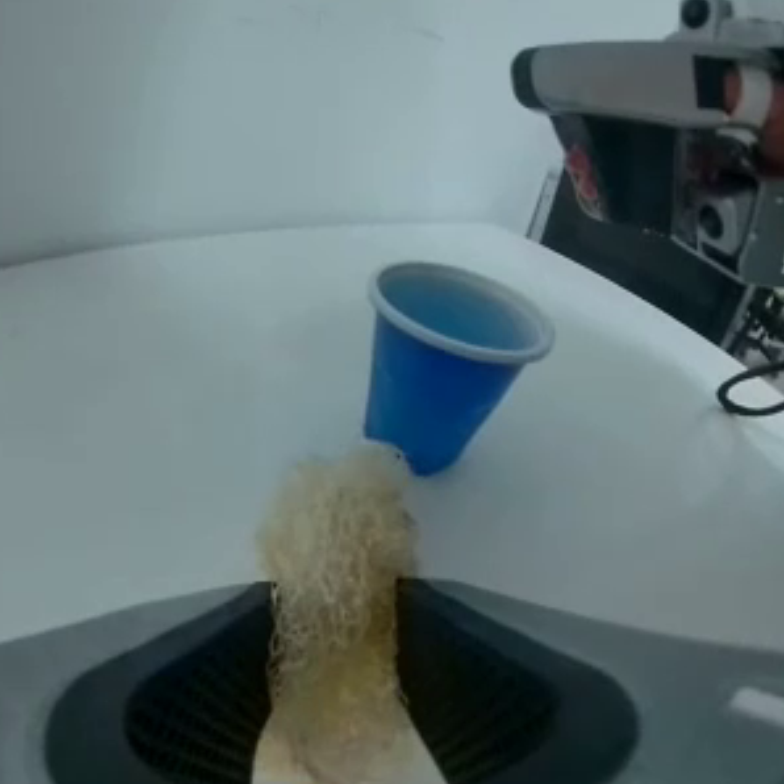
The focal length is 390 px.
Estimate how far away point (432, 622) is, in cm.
7.9
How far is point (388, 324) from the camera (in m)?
0.147
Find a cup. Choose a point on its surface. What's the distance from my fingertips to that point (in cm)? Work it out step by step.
Where the fingertips would meet: at (365, 577), depth ≈ 11.0 cm
Cup: at (448, 364), depth ≈ 13.6 cm
Ahead = object depth − fingertip depth = 13.6 − 11.0 = 2.6 cm
Right of the fingertips ≈ 3.1 cm
Down from the fingertips ≈ -6.4 cm
Distance = √(ahead² + right² + down²) = √(2.6² + 3.1² + (-6.4)²) = 7.6 cm
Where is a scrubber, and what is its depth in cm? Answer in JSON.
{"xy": [335, 566], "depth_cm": 10.1}
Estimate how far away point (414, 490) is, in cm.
17.9
